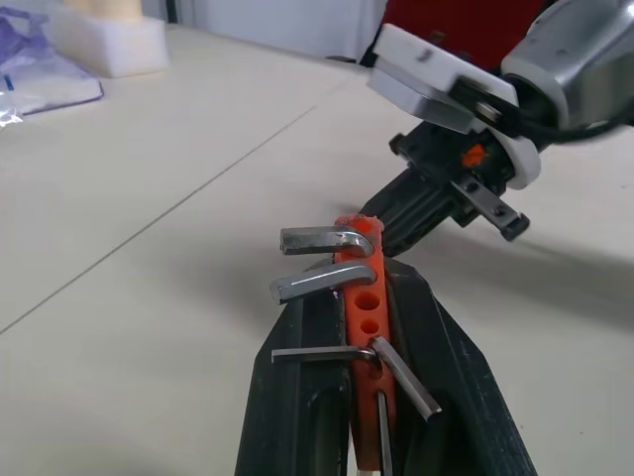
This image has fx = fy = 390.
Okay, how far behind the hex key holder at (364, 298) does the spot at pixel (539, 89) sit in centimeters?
10.3
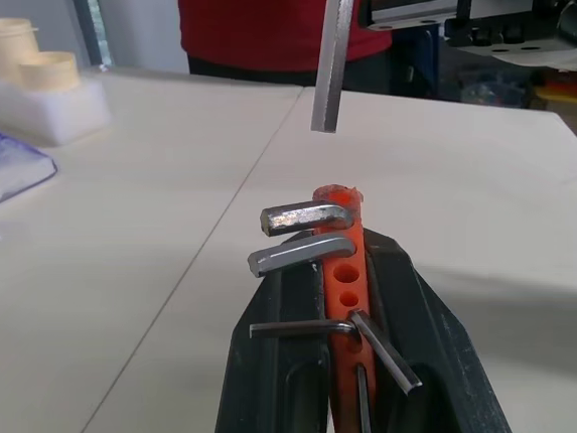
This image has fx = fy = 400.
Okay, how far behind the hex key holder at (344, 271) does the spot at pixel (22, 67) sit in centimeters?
35.6
